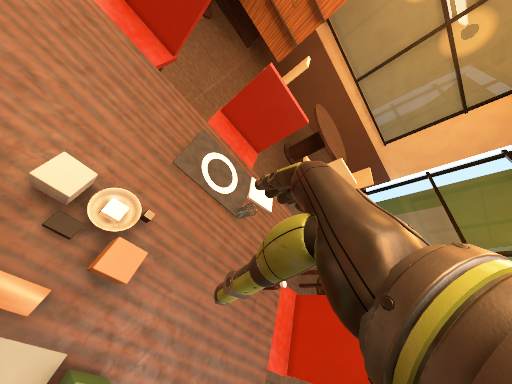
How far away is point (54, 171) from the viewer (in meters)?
0.42

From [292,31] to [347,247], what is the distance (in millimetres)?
3759

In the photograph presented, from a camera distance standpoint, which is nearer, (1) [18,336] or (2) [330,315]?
(1) [18,336]

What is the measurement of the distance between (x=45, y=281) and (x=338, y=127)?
5.09 m

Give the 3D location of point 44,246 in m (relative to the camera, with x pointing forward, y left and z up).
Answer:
(0.421, 0.466, -0.120)

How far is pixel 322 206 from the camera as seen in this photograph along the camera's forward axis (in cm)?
9.5

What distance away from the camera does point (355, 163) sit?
5095 millimetres

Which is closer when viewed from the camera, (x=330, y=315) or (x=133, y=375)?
(x=133, y=375)

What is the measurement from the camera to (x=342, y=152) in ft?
9.99

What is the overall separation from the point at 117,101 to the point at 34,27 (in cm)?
24.4

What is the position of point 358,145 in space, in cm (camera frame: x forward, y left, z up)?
(472.7, -253.6, 115.1)

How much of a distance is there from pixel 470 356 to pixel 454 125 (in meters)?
5.84

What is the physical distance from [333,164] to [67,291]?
84.68 inches

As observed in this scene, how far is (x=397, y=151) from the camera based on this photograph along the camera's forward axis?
4652 mm

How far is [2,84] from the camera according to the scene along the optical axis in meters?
0.45

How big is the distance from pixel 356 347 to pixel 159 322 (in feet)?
3.48

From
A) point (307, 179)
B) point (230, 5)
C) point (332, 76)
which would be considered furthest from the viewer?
point (332, 76)

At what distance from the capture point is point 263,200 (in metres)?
1.03

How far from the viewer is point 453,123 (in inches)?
155.40

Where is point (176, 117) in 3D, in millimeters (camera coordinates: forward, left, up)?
(797, 332, 311)

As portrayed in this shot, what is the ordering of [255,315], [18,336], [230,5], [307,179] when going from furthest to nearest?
[230,5]
[255,315]
[18,336]
[307,179]

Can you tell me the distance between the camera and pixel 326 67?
377.9cm

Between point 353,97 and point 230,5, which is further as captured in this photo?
point 353,97
